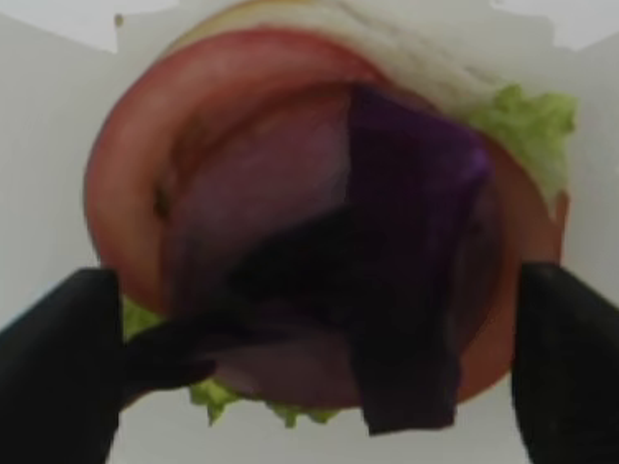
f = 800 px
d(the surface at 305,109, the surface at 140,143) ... 3 cm
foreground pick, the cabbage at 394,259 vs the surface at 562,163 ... The cabbage at 394,259
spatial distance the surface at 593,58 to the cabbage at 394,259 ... 7 cm
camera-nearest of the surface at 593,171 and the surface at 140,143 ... The surface at 140,143
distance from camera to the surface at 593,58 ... 16 cm
